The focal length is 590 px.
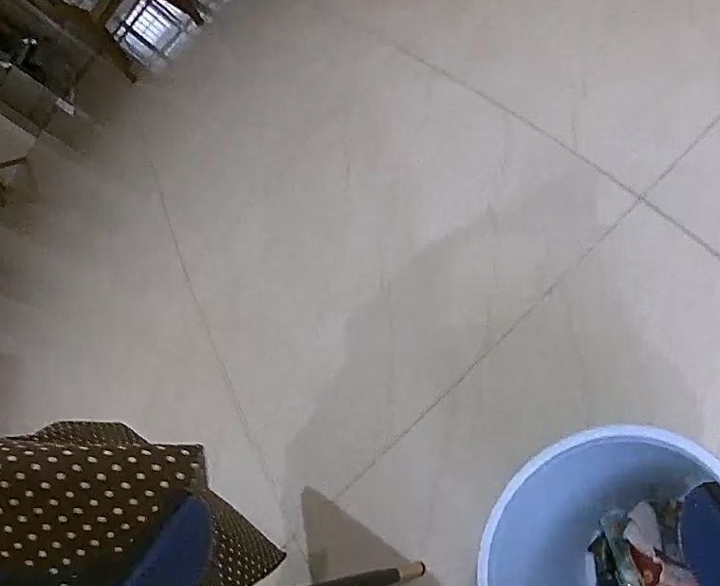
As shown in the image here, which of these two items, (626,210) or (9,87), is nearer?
(626,210)

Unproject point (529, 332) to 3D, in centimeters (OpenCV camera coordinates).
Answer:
(25.9, 6.0, 86.8)

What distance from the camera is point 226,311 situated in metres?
1.37

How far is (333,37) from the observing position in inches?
65.22

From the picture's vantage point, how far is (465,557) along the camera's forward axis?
2.545 feet

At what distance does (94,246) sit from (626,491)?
2.08 meters

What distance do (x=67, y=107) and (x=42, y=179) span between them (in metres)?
0.74

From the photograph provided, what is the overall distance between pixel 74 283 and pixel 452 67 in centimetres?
163.8

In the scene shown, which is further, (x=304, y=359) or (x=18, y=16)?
(x=18, y=16)

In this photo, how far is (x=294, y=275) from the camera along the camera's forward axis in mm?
1264

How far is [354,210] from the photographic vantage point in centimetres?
123.5

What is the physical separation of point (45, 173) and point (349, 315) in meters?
3.02

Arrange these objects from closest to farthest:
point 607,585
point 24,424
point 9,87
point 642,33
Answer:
1. point 607,585
2. point 642,33
3. point 24,424
4. point 9,87

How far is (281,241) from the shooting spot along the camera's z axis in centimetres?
134.9

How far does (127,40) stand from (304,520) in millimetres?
3275

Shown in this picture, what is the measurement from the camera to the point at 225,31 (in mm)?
2269

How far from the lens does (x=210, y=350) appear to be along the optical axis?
4.404 feet

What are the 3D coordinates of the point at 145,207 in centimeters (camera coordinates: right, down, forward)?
(-75.1, -30.0, 193.5)

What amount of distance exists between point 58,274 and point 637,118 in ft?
7.43

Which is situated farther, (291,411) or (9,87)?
(9,87)

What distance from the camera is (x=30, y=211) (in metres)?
3.10

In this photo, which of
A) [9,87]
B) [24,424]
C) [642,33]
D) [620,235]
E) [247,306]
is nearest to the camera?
[620,235]

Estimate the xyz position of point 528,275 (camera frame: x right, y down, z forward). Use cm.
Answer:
(26.9, -2.9, 91.1)
